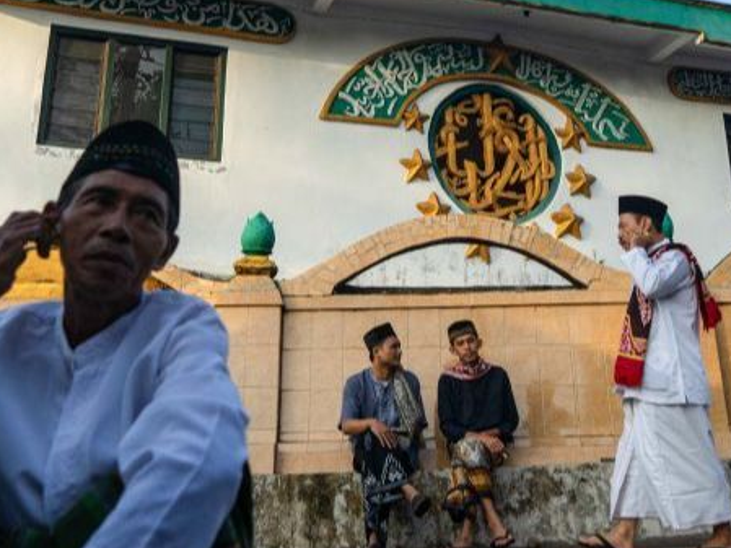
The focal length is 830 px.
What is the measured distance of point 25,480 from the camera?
4.95 ft

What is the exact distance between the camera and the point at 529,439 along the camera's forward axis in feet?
17.6

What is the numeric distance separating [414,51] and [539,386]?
14.2ft

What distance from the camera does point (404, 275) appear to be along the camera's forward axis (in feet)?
25.3

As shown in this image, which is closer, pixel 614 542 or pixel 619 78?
pixel 614 542

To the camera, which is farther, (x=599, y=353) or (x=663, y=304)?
(x=599, y=353)

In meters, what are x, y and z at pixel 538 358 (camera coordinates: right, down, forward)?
(1.16, 0.57, 5.52)

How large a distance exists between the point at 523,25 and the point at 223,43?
3.11 m

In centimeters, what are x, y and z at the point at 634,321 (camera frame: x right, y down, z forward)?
(139, 24, 423)

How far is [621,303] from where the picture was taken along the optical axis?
559 cm

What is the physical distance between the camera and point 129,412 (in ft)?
4.93

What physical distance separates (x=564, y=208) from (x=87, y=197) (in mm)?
6966

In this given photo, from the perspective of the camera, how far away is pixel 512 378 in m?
5.48

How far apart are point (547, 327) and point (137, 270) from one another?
425cm

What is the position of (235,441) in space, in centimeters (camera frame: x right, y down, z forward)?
(-21, 27, 135)

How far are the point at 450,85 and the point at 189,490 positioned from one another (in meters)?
7.61

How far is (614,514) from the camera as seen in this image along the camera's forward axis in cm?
389

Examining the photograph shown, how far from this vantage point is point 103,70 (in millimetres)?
7832

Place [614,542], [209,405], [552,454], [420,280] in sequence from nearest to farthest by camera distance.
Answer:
[209,405] < [614,542] < [552,454] < [420,280]

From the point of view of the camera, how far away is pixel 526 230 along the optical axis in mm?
5729

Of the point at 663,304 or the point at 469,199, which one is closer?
the point at 663,304

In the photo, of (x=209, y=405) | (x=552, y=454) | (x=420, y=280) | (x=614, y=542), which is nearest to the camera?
(x=209, y=405)

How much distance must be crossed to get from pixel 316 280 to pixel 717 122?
5.75 meters
